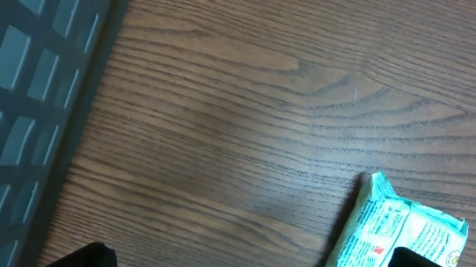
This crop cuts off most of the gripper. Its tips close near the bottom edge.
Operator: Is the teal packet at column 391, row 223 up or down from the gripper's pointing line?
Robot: Down.
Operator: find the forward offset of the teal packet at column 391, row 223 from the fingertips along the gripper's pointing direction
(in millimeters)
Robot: Roughly 74 mm.
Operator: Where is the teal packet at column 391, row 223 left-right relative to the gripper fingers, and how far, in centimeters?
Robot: 9.2 cm to the right.
